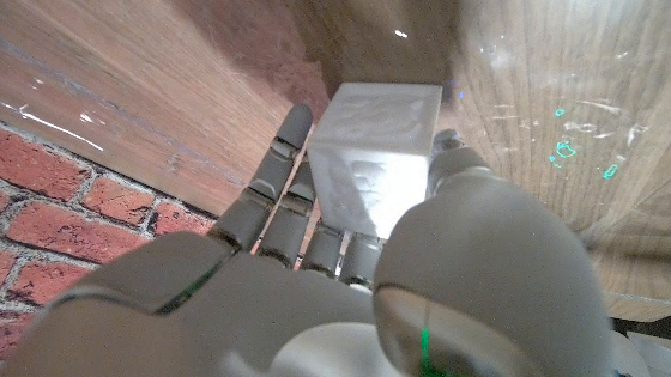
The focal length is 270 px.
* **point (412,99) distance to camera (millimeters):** 123
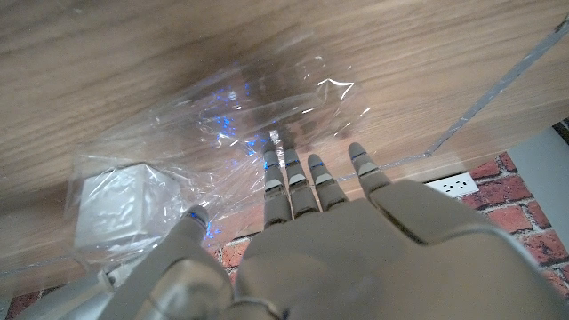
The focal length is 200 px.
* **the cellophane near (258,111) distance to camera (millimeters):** 134
